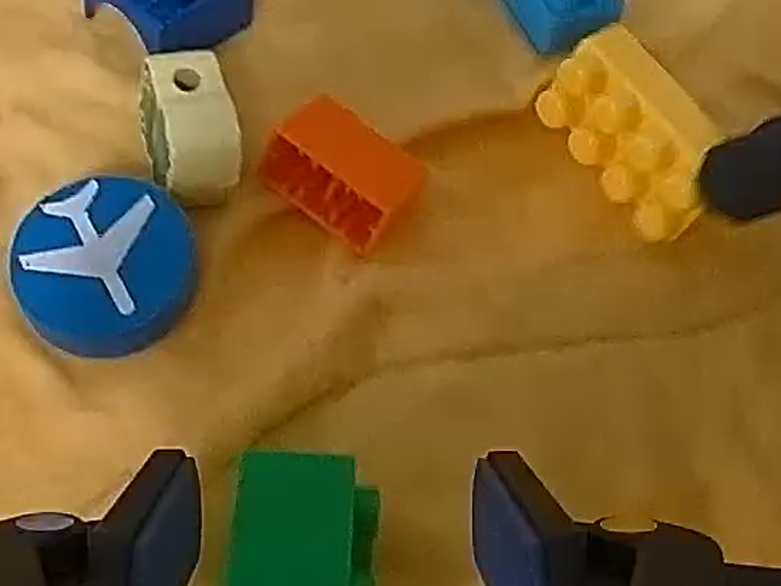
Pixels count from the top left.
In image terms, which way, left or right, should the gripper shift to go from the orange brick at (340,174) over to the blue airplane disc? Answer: Left
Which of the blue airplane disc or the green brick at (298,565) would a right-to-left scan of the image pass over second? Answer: The blue airplane disc
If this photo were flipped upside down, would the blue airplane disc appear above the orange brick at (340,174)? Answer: Yes
